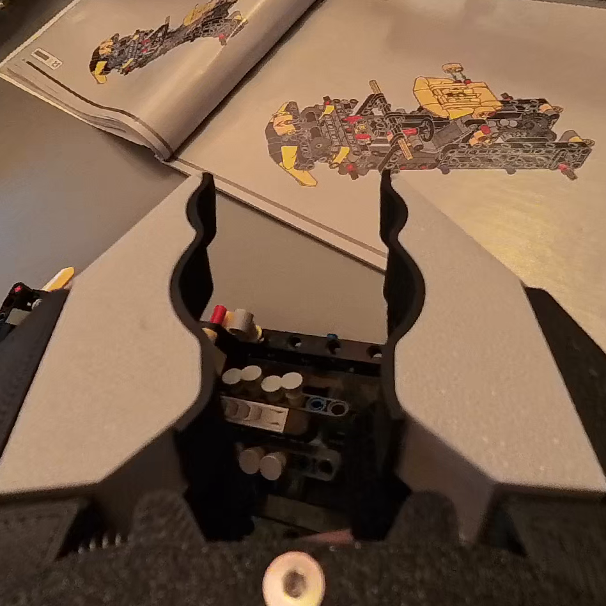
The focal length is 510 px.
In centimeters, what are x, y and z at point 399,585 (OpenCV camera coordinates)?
(0.9, 2.6, 5.4)

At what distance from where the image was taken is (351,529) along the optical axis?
0.593ft

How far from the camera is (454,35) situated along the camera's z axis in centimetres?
28.3

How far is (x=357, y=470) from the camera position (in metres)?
0.18

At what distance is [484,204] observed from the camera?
23.2cm

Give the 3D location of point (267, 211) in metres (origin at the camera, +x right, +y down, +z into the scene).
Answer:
(-0.018, -0.051, 0.268)

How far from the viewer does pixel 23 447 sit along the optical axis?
70 mm

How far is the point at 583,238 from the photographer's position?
8.35 inches

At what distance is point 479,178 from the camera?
23.9 cm

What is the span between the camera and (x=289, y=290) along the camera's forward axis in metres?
0.25

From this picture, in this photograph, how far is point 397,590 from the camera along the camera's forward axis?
0.176 feet
